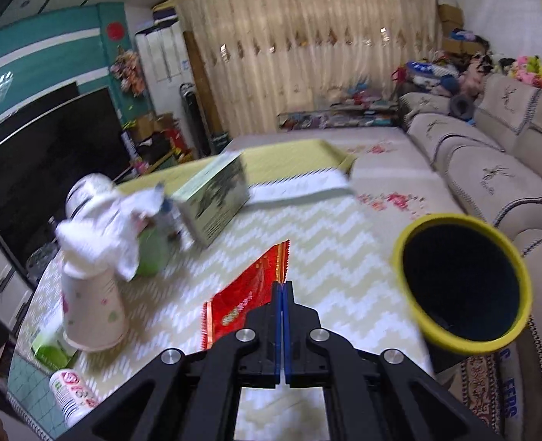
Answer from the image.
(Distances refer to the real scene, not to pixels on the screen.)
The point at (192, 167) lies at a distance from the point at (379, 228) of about 83 cm.
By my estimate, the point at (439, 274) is 33 cm from the camera.
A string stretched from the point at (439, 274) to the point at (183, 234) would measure 43 cm.
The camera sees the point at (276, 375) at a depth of 6 cm.
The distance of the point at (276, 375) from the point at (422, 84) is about 234 cm.
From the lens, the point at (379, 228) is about 97 cm away.
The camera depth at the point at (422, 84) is 151 cm.
